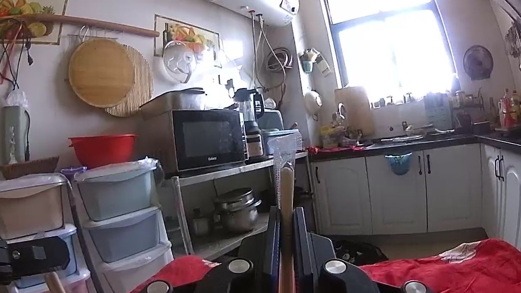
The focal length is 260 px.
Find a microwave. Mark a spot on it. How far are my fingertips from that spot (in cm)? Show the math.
Where the fingertips would meet: at (287, 223), depth ≈ 12.9 cm
Microwave: at (187, 141), depth ≈ 103.9 cm
Forward = object depth - fingertip depth = 103.9 - 12.9 = 91.0 cm
Right of the fingertips ≈ -41.1 cm
Down from the fingertips ≈ -7.9 cm
Distance = √(forward² + right² + down²) = √(91.0² + (-41.1)² + (-7.9)²) = 100.2 cm
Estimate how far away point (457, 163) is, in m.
1.423
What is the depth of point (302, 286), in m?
0.074
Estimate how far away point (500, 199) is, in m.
0.963
